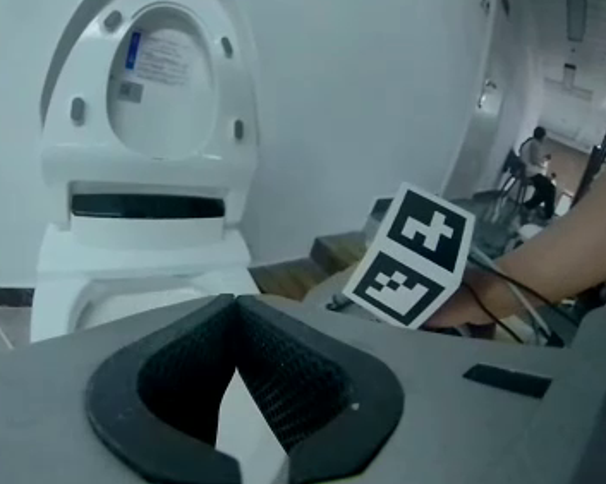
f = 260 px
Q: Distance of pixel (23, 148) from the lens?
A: 332 mm.
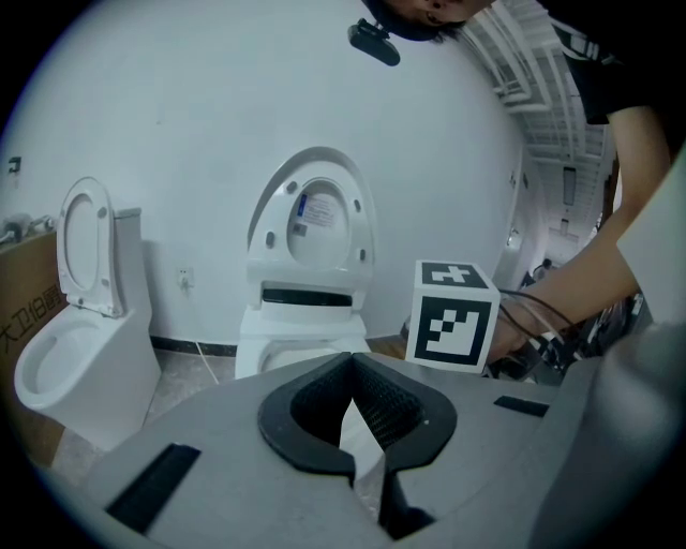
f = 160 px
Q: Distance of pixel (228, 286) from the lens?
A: 588 mm.
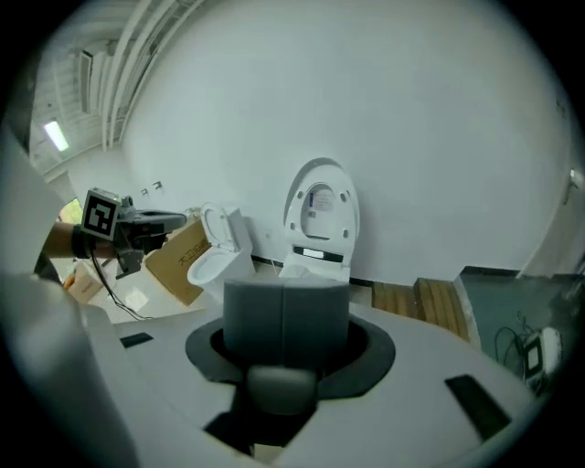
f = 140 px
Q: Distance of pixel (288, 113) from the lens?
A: 625 mm.
